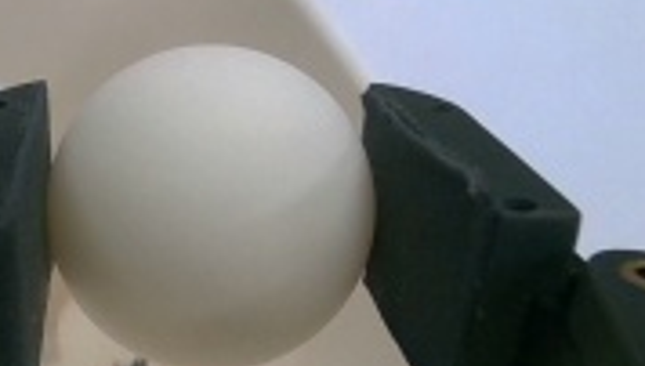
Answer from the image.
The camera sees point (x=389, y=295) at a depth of 0.107 meters.
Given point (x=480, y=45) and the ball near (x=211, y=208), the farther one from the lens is point (x=480, y=45).
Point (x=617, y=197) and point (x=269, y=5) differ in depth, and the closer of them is point (x=269, y=5).
